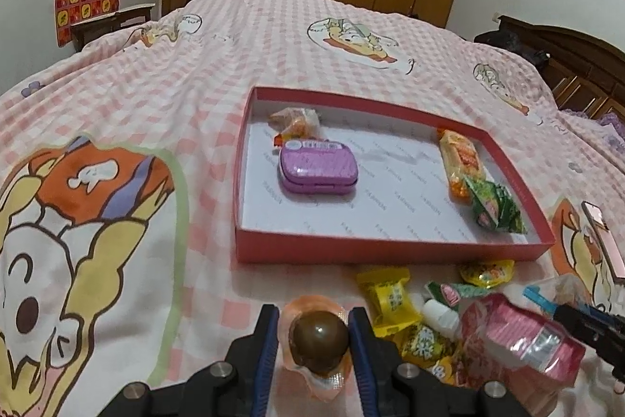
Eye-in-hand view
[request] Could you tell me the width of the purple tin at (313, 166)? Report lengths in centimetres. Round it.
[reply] About 6 centimetres.
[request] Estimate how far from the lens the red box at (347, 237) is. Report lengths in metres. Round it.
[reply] I'd estimate 0.16 metres.
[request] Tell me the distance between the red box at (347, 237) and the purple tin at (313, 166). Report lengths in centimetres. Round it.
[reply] About 7 centimetres.
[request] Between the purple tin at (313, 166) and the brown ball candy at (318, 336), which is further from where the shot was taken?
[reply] The purple tin, by depth.
